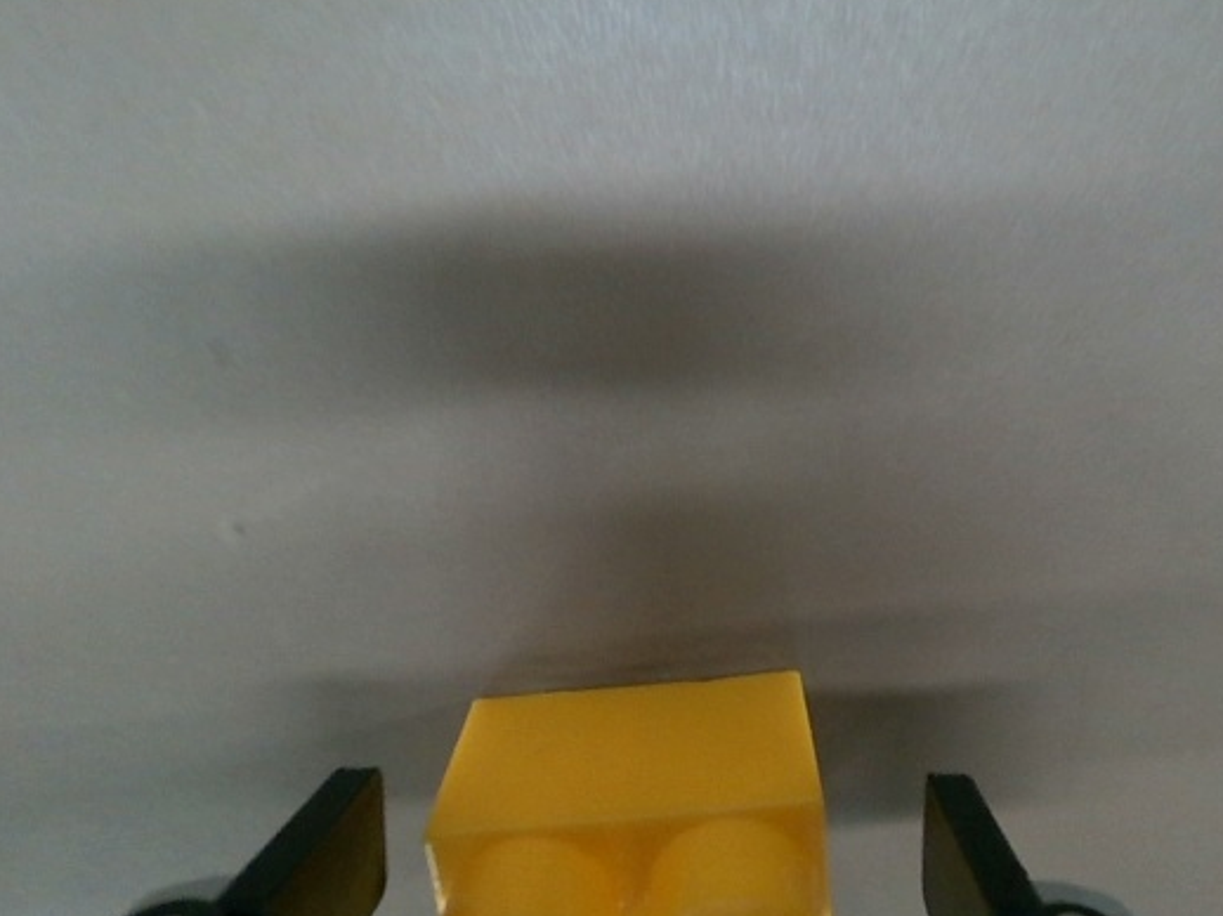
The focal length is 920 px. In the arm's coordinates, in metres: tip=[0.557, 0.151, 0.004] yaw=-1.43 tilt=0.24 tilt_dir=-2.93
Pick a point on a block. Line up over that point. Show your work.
Block: at (626, 827)
Spot straight below the gripper: (658, 792)
Offset right in the picture ≈ -0.004 m
Offset up in the picture ≈ 0.012 m (as if seen from straight overhead; perspective puts the point's pixel below the landing spot)
Picture right, in the arm's axes = (cos(yaw), sin(yaw)) = (cos(-1.43), sin(-1.43)) = (0.140, -0.990)
Picture up, in the arm's axes = (-sin(yaw), cos(yaw)) = (0.990, 0.140)
Move = offset right × picture right + offset up × picture up = -0.004 × (0.140, -0.990) + 0.012 × (0.990, 0.140) = (0.011, 0.006) m
Goal = tip + move = (0.557, 0.151) + (0.011, 0.006) = (0.568, 0.157) m
Length of the move = √(0.011² + 0.006²) = 0.013 m
Lined up already (within 0.02 m)? 0.013 < 0.02, so yes
